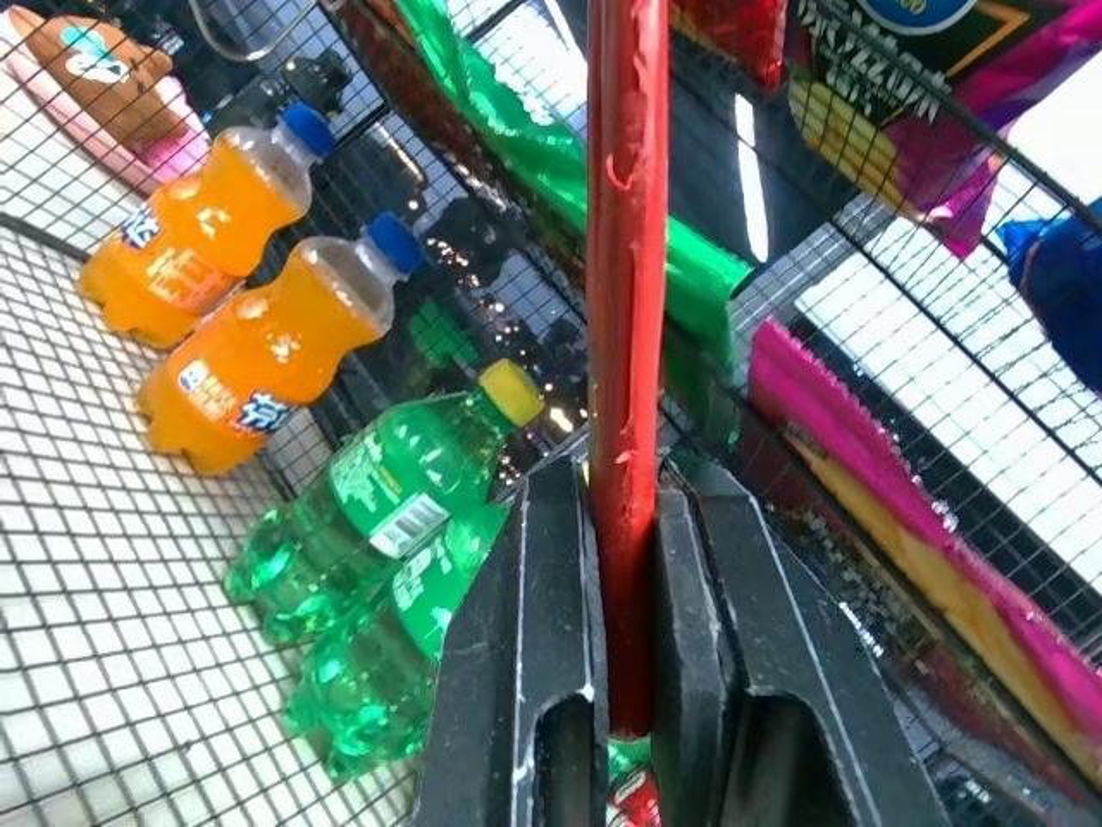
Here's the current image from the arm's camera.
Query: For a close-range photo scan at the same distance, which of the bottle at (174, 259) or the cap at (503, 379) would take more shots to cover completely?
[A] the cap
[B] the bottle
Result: [B]
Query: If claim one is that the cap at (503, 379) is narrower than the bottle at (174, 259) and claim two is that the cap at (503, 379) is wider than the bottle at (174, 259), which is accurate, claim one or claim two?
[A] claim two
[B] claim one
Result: [B]
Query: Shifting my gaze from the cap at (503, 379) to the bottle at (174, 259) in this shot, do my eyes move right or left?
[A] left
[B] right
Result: [A]
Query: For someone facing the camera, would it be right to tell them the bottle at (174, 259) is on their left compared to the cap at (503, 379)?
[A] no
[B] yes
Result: [A]
